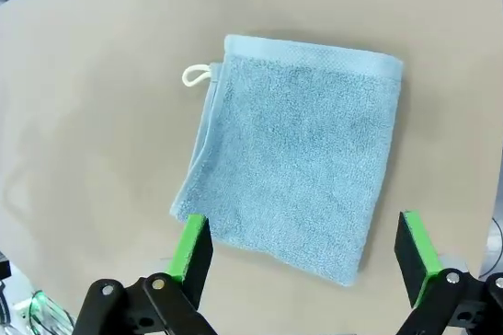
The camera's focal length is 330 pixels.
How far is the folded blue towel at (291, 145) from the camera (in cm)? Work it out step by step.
Physical size ≈ 18.0 cm
Edges: (260, 252), (321, 45)
Size in the image = √((321 - 260)² + (252 - 45)²) = 216 px
Distance = focal length × physical size / size in the image = 330 × 18.0 / 216 = 27.5 cm
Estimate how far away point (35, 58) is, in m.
0.472
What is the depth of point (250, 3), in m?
0.326
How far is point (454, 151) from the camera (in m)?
0.259
